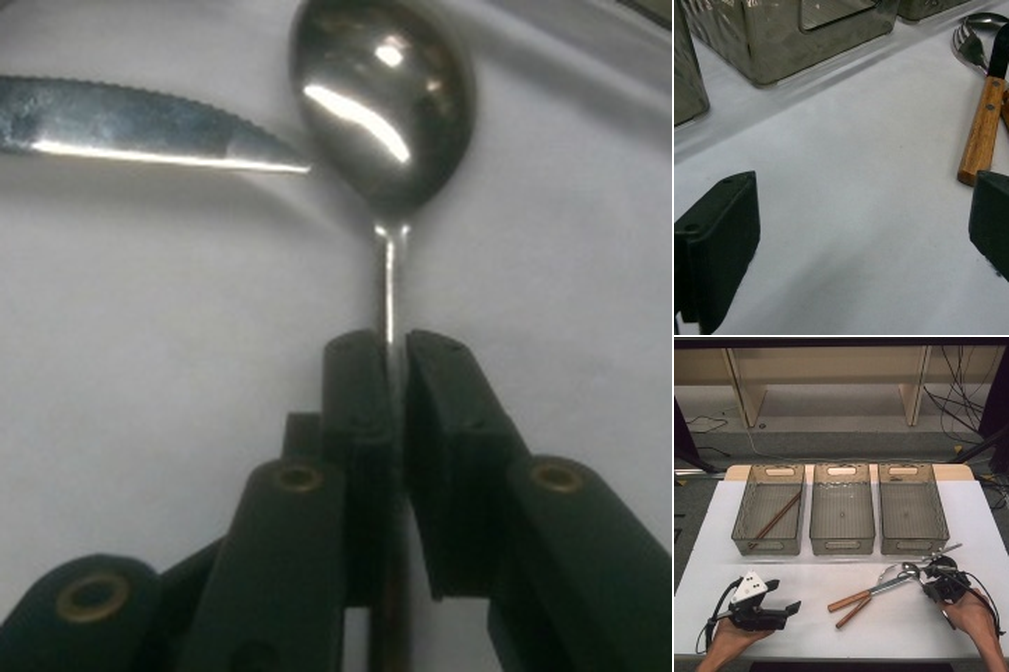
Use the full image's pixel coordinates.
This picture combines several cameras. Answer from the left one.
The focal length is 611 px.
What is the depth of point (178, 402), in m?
0.115
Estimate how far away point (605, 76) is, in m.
0.123
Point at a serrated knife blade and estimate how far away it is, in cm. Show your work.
Pixel: (21, 119)
Opposite edges: (23, 153), (28, 77)
Size in the image = √((28 - 23)² + (153 - 77)²) = 76 px
True size ≈ 1.3 cm
Distance from the camera = focal length · true size / size in the image = 611 · 1.3 / 76 = 10.5 cm
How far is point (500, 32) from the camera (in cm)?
12.4
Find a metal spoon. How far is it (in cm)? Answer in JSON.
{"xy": [388, 97], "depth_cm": 9.2}
